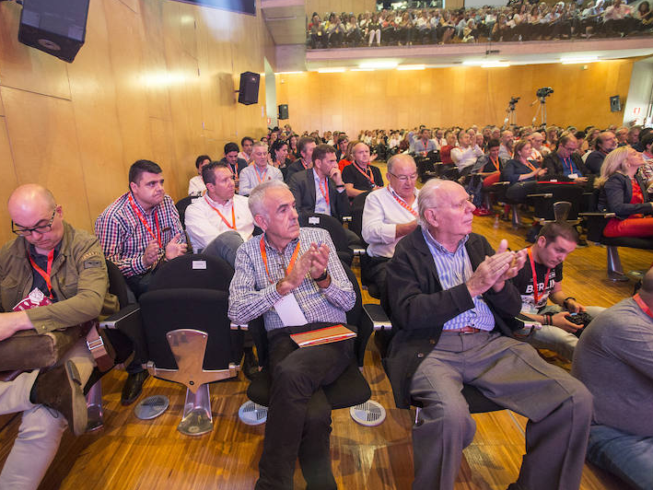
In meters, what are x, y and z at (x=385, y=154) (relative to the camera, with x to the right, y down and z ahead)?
(2.53, -3.99, 17.16)

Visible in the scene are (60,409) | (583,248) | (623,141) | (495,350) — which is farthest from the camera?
(623,141)

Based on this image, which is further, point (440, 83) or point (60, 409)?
point (440, 83)

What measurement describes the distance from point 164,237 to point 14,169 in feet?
3.15

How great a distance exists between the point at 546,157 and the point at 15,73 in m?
6.64

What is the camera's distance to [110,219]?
2.39m

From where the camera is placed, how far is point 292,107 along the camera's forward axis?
1965 cm

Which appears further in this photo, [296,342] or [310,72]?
[310,72]

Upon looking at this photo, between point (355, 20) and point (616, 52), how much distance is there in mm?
9687

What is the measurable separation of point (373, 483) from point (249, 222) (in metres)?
2.14

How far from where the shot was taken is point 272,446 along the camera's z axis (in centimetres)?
143

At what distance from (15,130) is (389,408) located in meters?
2.80

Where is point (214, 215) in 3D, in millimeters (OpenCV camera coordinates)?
(-922, -235, 3021)

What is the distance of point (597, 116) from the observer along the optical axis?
1799 centimetres

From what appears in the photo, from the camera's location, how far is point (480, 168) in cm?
720

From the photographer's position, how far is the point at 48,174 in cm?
241

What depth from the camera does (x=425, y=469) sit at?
1.44m

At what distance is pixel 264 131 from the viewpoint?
12.8 m

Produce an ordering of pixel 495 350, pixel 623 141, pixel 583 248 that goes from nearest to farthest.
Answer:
pixel 495 350, pixel 583 248, pixel 623 141

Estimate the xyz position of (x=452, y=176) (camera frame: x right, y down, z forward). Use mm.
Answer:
(2474, -1359, 7863)

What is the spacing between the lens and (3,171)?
202 cm

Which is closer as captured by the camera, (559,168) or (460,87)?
(559,168)

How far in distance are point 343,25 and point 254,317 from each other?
17.0 meters
